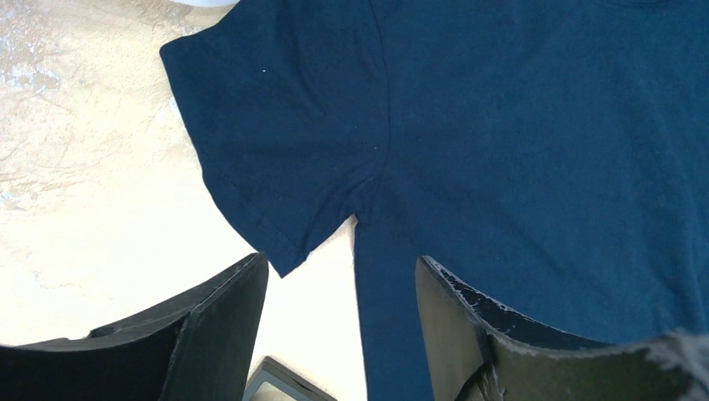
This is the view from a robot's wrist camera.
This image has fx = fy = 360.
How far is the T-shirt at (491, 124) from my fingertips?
About 18.9 cm.
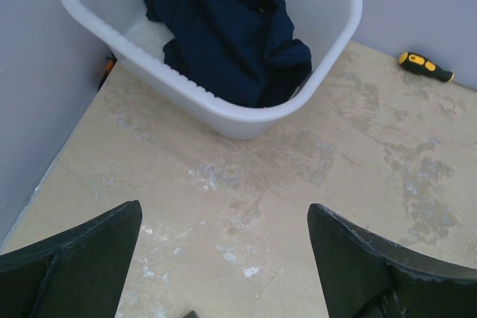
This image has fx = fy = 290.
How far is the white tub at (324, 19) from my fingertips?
About 38.4 cm.
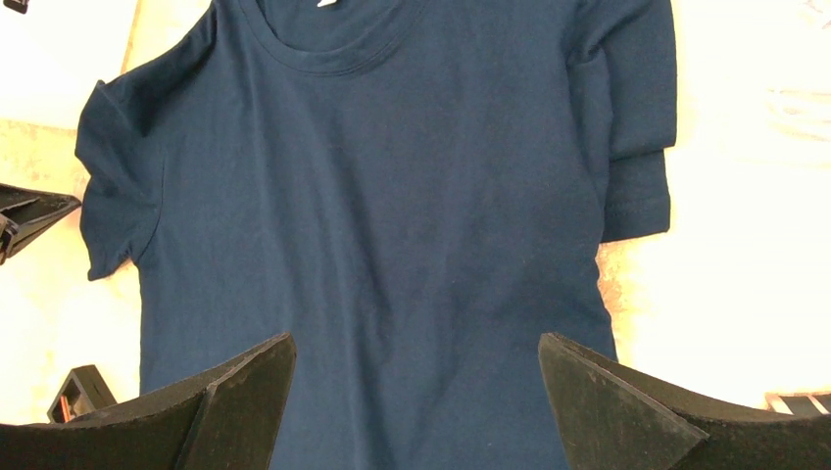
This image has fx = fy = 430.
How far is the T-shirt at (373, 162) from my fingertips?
About 19.3 cm.
